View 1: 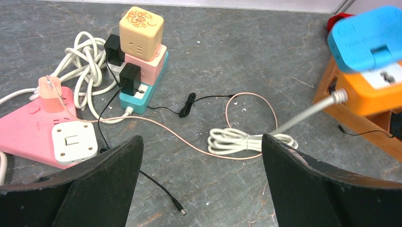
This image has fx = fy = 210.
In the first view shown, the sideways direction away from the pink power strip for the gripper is right.
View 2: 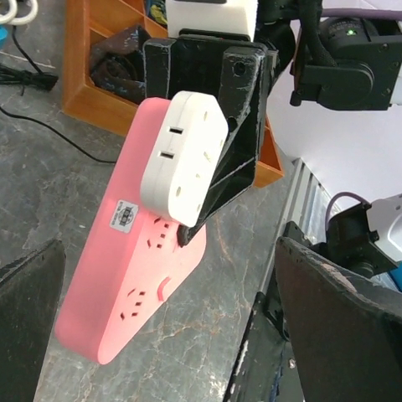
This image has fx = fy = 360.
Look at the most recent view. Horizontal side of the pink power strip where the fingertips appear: right
